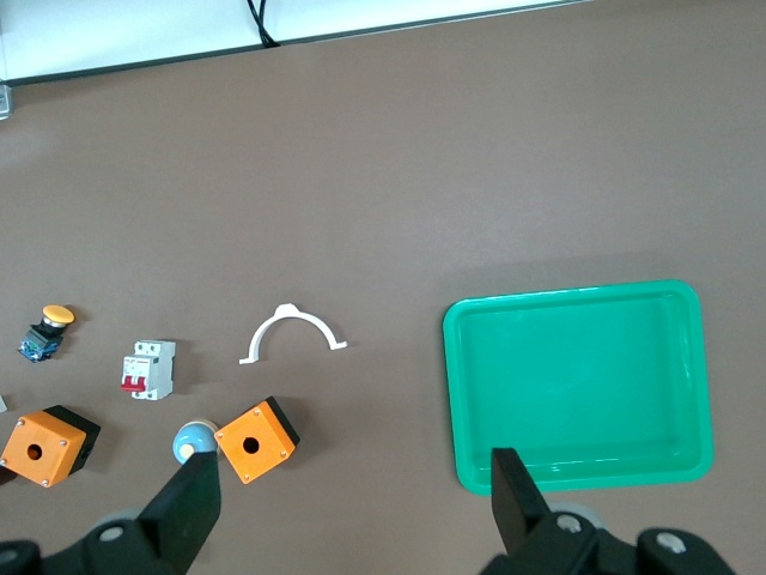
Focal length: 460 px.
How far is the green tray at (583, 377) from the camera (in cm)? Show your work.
Physical size ≈ 33.0 cm
Edges: (451, 400), (705, 377)
Size in pixels = √((705 - 451)² + (400 - 377)²) = 255 px
Distance from the camera = focal length × physical size / size in pixels = 460 × 33.0 / 255 = 59.5 cm
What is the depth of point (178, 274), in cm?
66.6
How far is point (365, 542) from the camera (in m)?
0.654
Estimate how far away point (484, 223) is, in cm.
63.7
